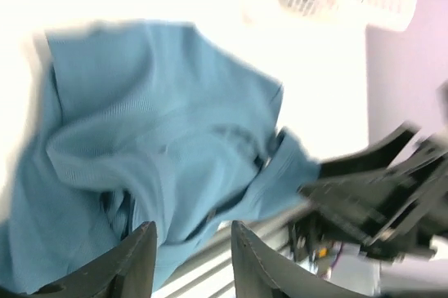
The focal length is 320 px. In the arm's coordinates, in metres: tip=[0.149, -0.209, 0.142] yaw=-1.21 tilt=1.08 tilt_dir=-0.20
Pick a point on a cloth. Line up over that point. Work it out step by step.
Cloth: at (156, 132)
Spot straight below the gripper: (83, 211)
Error right in the picture ≈ 0.050 m
Error up in the picture ≈ 0.059 m
Picture right, in the arm's axes = (cos(yaw), sin(yaw)) = (cos(-1.21), sin(-1.21)) = (0.353, -0.936)
Picture up, in the arm's axes = (-sin(yaw), cos(yaw)) = (0.936, 0.353)
Move = error right × picture right + error up × picture up = 0.050 × (0.353, -0.936) + 0.059 × (0.936, 0.353) = (0.073, -0.026) m
Goal = tip + move = (0.149, -0.209) + (0.073, -0.026) = (0.222, -0.235) m
Length of the move = √(0.073² + (-0.026)²) = 0.077 m
Lined up already (within 0.02 m)? 0.077 ≥ 0.02, so no
